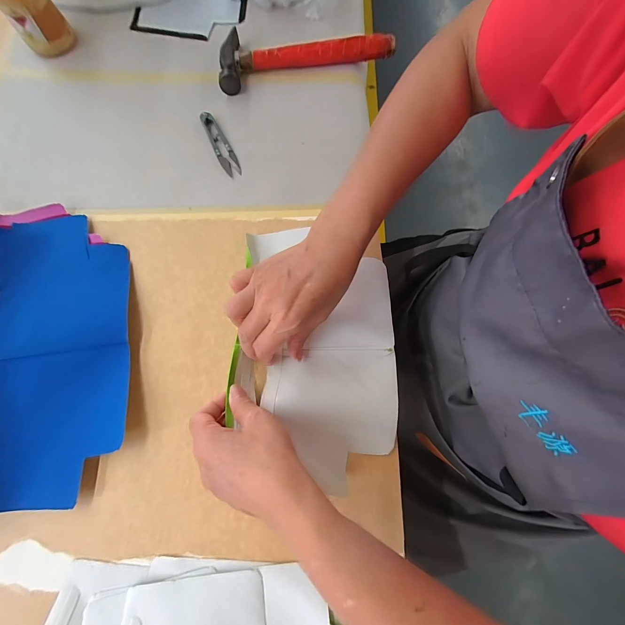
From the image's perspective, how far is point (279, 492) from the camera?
196 mm

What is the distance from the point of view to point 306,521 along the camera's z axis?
18.7 cm

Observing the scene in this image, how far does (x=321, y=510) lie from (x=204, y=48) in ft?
1.976

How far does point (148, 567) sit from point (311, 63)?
626 millimetres

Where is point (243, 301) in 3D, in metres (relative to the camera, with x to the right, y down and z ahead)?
(-0.062, -0.009, 0.263)

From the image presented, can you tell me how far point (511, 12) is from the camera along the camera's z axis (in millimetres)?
218

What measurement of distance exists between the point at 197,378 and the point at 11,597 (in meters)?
0.248

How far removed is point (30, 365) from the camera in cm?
29.5

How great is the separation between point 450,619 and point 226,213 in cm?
40.4

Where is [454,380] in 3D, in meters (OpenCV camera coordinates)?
(0.140, 0.067, 0.289)

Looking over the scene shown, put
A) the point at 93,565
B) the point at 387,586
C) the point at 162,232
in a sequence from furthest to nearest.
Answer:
the point at 162,232
the point at 93,565
the point at 387,586

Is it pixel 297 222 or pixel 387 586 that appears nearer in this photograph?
pixel 387 586

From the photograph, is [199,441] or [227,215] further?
[227,215]

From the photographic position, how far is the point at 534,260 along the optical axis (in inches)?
6.88

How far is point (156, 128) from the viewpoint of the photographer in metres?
0.405

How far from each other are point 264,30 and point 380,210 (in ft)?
1.383

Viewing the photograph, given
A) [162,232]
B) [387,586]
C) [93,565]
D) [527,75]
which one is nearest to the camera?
[387,586]

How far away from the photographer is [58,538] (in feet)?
0.917

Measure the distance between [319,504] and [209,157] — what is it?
40.7cm

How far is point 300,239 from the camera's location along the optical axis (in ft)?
1.172

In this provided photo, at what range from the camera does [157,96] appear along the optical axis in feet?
1.361

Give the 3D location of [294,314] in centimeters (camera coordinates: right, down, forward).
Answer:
(-1.5, 0.2, 24.7)

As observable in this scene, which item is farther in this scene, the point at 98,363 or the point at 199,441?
the point at 98,363
